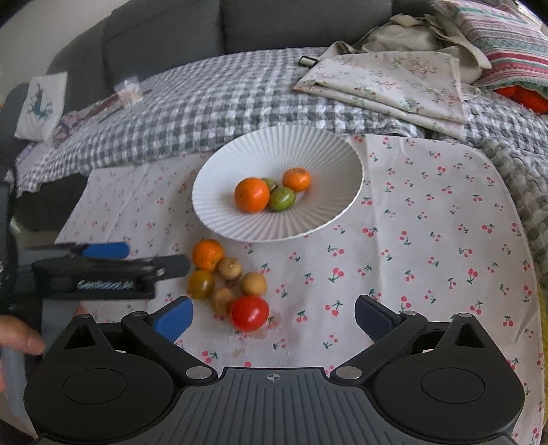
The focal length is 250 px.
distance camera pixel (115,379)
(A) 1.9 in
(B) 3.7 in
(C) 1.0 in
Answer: A
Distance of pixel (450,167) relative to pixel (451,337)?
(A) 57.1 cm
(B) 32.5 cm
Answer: B
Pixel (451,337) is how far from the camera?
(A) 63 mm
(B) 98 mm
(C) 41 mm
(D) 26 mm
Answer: A
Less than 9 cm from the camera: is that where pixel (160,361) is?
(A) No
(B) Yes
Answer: B
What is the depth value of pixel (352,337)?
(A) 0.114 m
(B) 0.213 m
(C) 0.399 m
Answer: B
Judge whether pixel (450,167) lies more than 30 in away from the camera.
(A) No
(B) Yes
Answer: A
